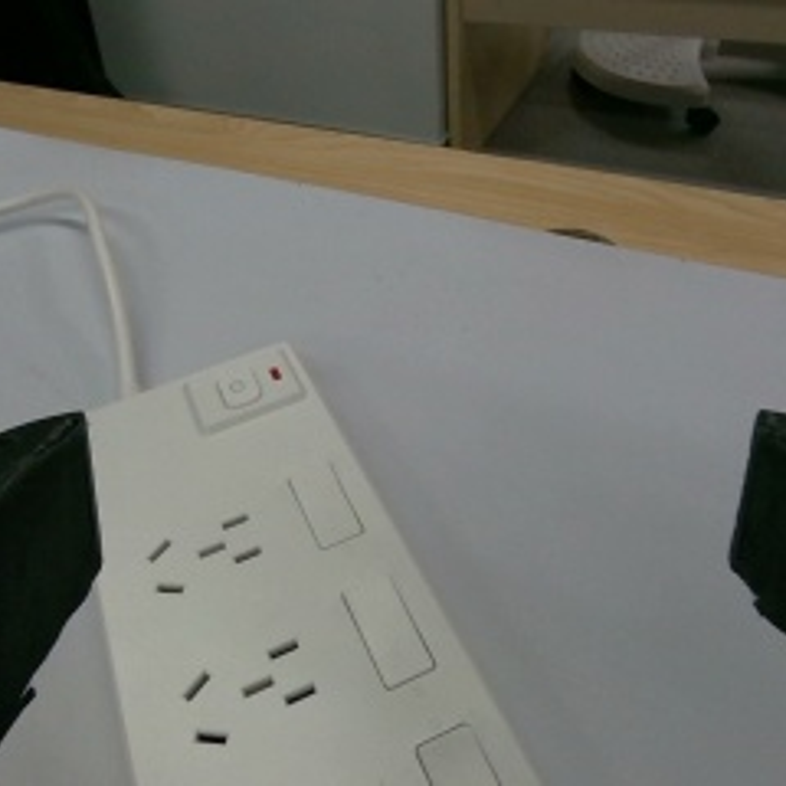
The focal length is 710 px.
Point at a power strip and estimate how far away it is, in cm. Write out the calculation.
Position in the image: (299, 679)
Endpoints: (115, 668), (411, 563)
Size in pixels = √((411 - 115)² + (668 - 563)²) = 314 px
Actual size ≈ 8.2 cm
Distance = focal length · actual size / size in pixels = 710 · 8.2 / 314 = 18.5 cm
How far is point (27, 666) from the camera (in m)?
0.077
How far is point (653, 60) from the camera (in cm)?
156.2
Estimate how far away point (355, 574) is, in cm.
19.4
